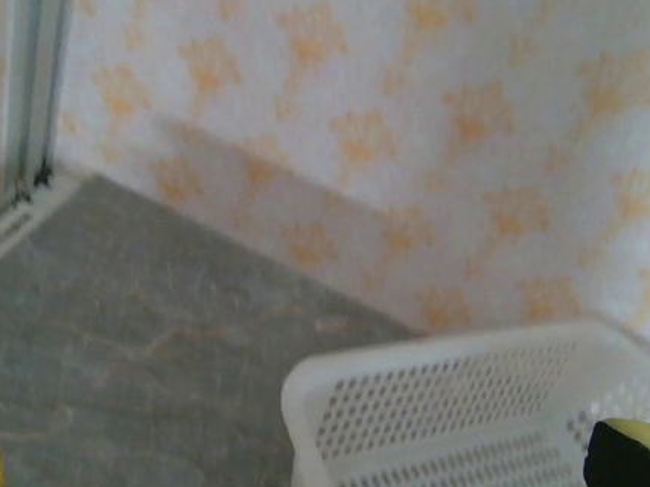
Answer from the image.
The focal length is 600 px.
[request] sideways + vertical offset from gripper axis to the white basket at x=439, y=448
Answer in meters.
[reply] 0.122 meters right and 0.299 meters down.
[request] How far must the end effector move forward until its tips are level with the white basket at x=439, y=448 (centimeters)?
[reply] Around 29.2 centimeters.
